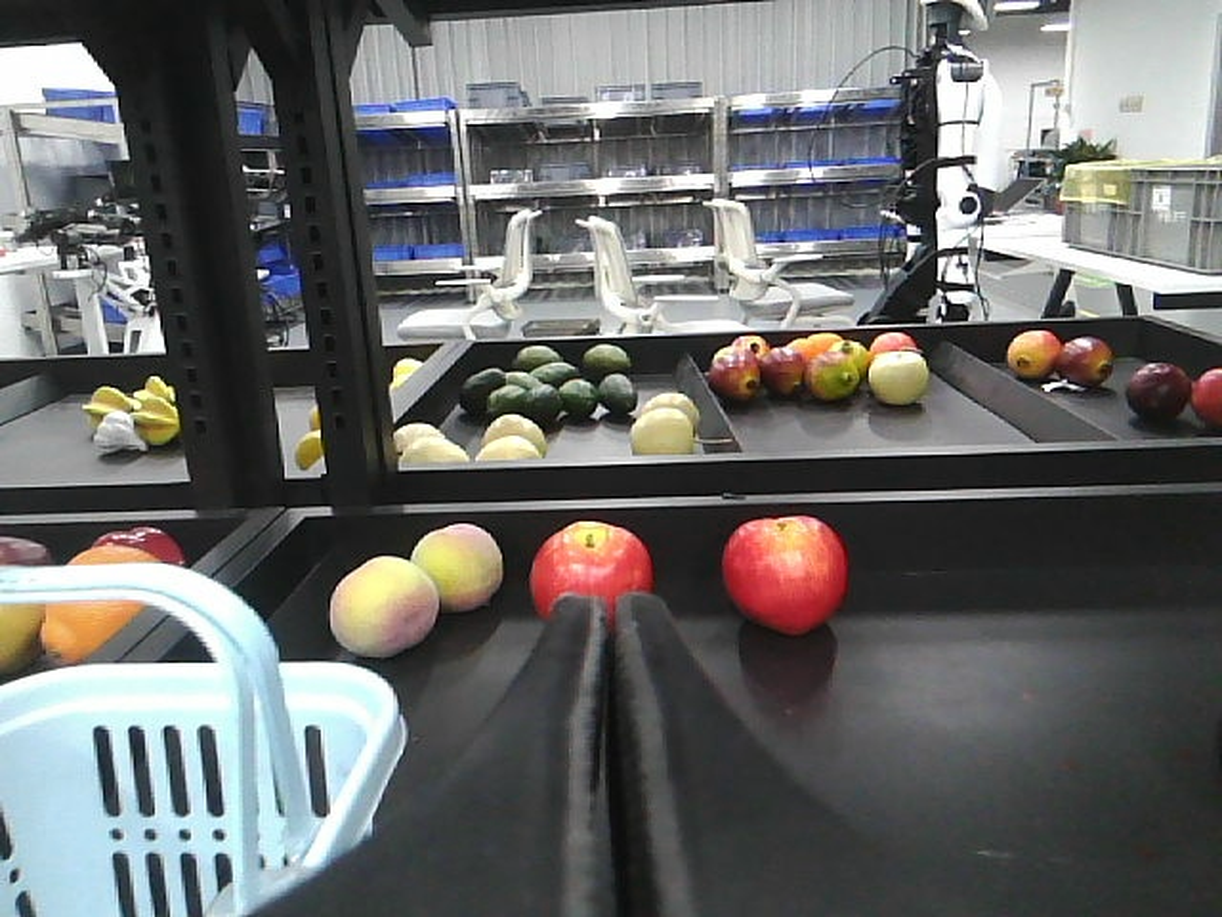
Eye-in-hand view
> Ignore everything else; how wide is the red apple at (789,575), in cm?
9.5 cm
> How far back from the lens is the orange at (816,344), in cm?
151.1 cm
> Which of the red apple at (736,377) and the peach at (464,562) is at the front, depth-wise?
the peach
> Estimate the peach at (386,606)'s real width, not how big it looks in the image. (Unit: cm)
7.9 cm
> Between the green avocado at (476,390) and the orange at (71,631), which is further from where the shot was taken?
the green avocado
